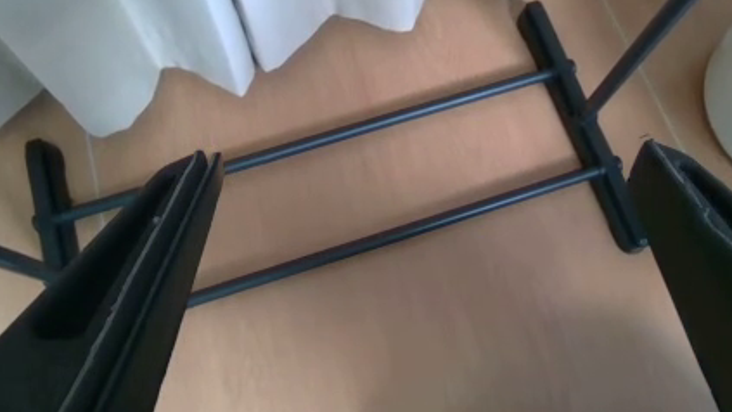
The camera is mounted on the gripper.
From this vantage point, how far off is pixel [222, 257]? [centimeters] Tell me briefly.

Depth: 79.5 centimetres.

Under 100 centimetres from the camera, pixel [654, 42]? Reply YES or NO.

YES

Pixel [210, 47] is how far from the camera? [centimeters] Tell me briefly.

About 75.4 centimetres from the camera.

please estimate depth for pixel [492, 277]
[centimeters] Tell me briefly.

Depth: 77.7 centimetres.

In this picture, how far from the camera is pixel [565, 265]? [centimeters] Tell me briefly.

78.0 centimetres, roughly.

Please tell me the depth of pixel [651, 329] as seen from the camera. [centimeters] Tell me briefly.

Somewhere near 75.0 centimetres.

